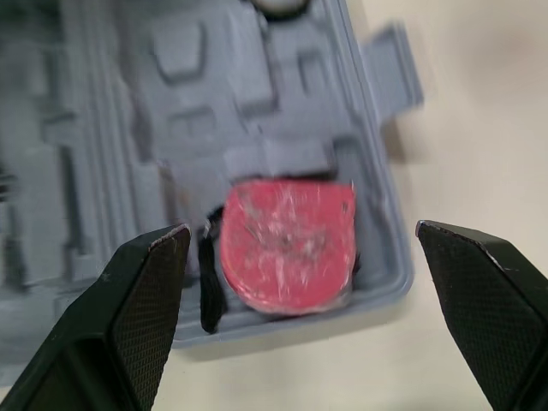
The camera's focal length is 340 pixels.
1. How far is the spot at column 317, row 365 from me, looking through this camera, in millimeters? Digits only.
151
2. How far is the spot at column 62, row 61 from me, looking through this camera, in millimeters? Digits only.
165
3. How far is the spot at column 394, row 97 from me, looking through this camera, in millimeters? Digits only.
147
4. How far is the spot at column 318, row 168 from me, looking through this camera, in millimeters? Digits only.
153
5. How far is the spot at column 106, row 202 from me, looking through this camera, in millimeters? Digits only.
147
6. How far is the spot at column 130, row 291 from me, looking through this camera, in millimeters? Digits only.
64
